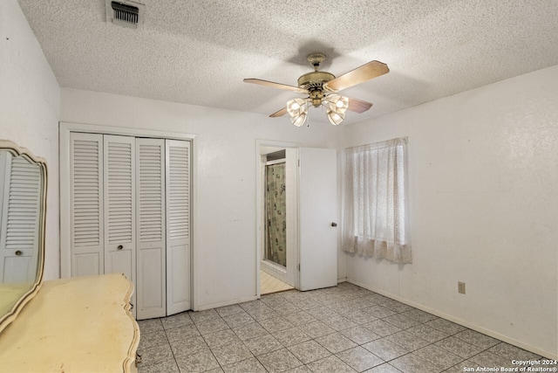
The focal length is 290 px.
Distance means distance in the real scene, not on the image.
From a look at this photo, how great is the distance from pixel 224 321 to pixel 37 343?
88.9 inches

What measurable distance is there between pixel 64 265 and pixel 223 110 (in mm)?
2297

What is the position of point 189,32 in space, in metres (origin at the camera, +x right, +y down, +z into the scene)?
(-0.57, -0.98, 1.86)

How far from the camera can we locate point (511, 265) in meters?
2.62

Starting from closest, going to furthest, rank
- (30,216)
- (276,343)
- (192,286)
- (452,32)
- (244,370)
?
(30,216) → (452,32) → (244,370) → (276,343) → (192,286)

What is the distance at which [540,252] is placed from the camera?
245 centimetres

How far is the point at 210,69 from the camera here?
243 centimetres

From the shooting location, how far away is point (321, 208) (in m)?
4.16

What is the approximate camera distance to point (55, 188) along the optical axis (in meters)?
2.64

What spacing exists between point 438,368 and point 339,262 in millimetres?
2211

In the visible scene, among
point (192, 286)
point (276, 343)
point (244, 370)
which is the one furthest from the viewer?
point (192, 286)

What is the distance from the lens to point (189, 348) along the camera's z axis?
2561 millimetres

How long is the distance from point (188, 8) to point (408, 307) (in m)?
3.62

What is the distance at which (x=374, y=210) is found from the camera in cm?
383

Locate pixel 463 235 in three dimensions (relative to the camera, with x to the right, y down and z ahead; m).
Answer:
(1.88, 0.50, 2.98)

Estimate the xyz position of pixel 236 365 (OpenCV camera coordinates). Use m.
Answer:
(-0.33, 1.40, 2.29)

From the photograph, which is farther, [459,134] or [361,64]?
[459,134]

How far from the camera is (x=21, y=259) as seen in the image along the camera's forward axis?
1355 millimetres

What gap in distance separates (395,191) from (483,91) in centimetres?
135

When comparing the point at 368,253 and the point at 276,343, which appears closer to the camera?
the point at 276,343

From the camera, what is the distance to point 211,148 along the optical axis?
3484 mm

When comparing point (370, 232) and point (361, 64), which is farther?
point (370, 232)

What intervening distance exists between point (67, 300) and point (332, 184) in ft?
11.2
